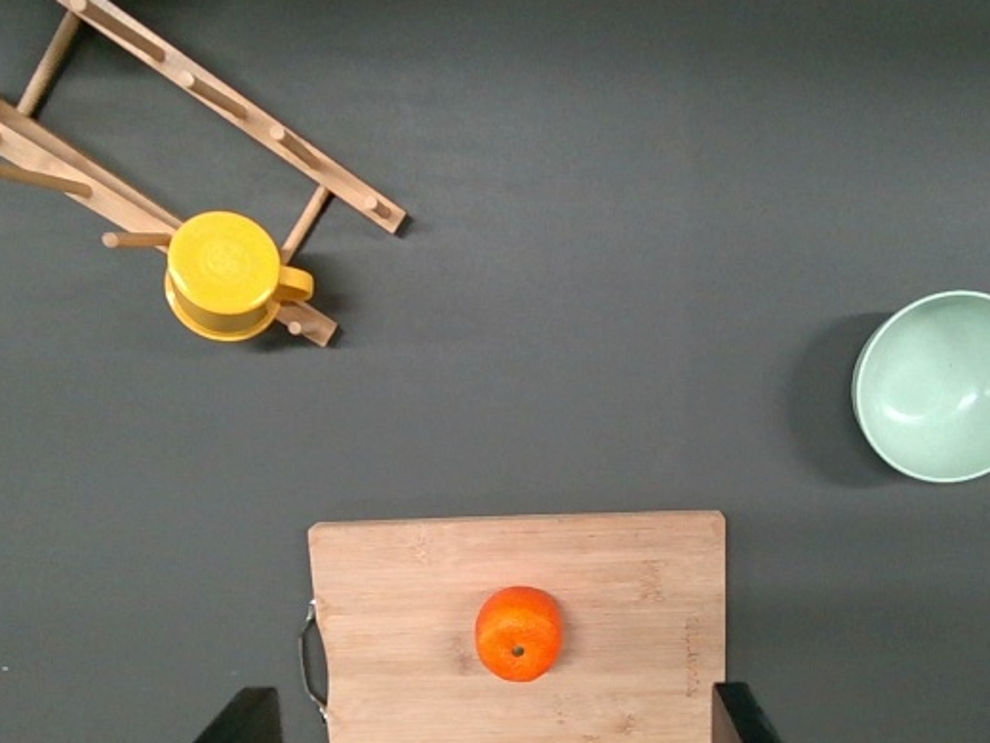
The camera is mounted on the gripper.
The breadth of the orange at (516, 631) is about 6.4 cm.
